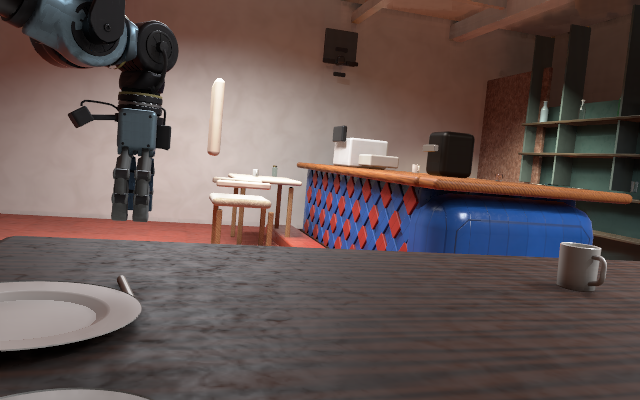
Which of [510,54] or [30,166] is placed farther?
[510,54]

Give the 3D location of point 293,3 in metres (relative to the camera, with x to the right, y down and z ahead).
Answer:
(-0.363, -2.690, 7.150)

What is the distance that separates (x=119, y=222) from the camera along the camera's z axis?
6566 mm

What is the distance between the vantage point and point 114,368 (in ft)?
1.767

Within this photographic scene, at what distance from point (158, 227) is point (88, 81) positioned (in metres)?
2.052

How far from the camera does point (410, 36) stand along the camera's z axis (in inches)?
300.96

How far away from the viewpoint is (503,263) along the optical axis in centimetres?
140.5

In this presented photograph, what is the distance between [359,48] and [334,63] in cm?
47.4

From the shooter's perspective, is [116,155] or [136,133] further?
[116,155]

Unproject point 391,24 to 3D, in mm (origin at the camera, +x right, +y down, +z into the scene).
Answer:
(1034, -2537, 7550)

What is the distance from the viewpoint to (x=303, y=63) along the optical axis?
726.5 centimetres

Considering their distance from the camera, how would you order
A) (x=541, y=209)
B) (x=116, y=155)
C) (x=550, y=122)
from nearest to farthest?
(x=541, y=209), (x=550, y=122), (x=116, y=155)

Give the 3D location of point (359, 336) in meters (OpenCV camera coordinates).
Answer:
(0.053, 0.185, 0.706)

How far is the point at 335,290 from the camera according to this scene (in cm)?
94.8

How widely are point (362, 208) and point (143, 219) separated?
150.22 inches

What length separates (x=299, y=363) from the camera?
0.595m

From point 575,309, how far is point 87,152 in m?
6.682

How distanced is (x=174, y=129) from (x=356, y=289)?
6.347 m

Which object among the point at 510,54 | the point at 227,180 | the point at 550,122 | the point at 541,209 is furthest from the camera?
the point at 510,54

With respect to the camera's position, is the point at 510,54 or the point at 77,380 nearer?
the point at 77,380

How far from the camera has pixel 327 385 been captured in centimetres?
54.3

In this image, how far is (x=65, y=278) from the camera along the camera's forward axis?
0.868 meters

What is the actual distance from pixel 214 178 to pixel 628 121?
4298 millimetres
